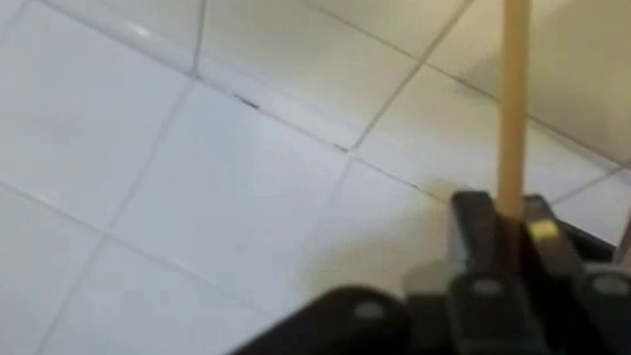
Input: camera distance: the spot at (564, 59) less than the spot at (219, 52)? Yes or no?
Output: yes
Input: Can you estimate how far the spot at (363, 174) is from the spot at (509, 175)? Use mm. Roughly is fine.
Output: 374 mm
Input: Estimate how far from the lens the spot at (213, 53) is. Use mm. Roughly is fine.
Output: 490 mm
